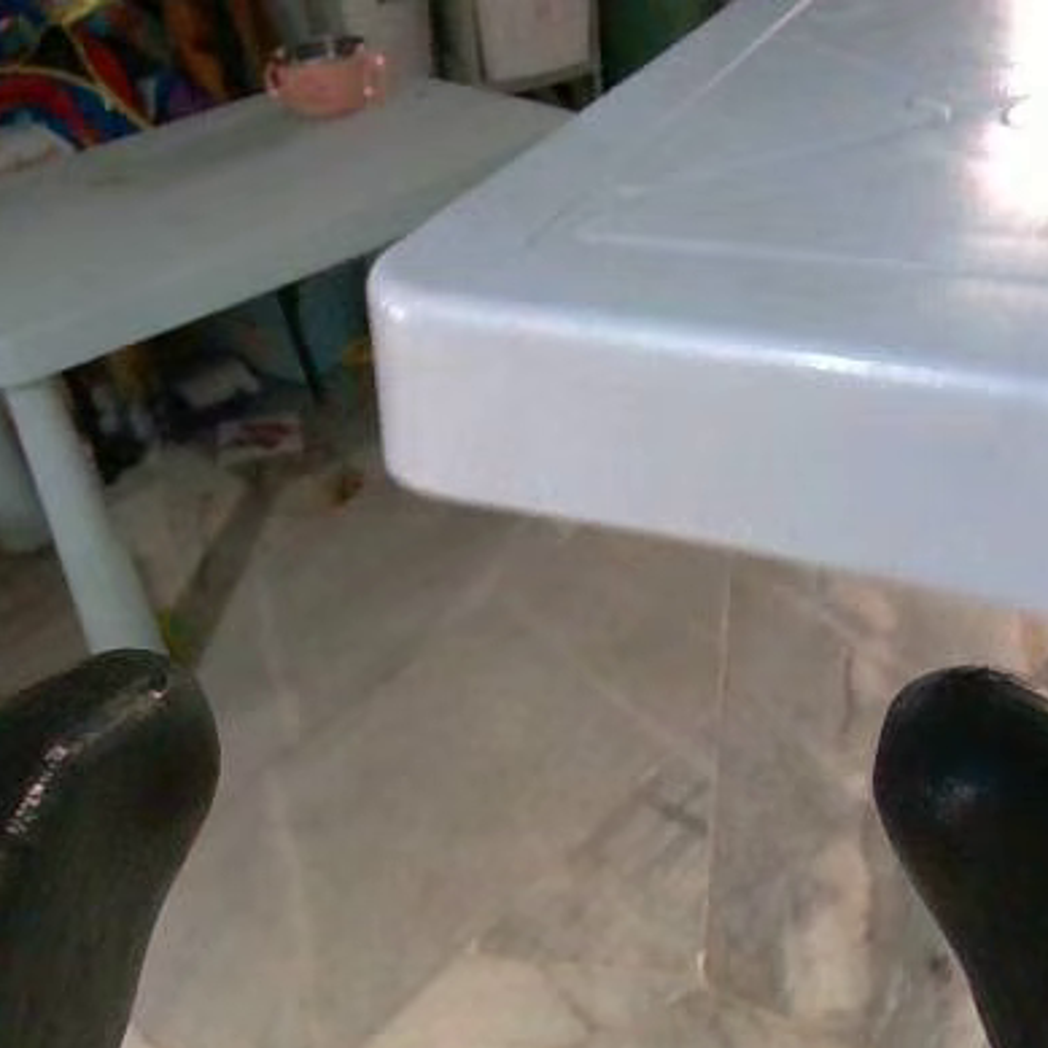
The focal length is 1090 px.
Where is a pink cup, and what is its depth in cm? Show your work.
Location: (324, 74)
Edge pixels: (265, 76), (383, 76)
Apparent size = 383 - 265 = 118 px
Actual size ≈ 15.2 cm
Distance from the camera = focal length · actual size / apparent size = 1090 · 15.2 / 118 = 140.4 cm
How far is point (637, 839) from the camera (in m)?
1.030
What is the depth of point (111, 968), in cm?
8.1
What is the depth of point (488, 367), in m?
0.192
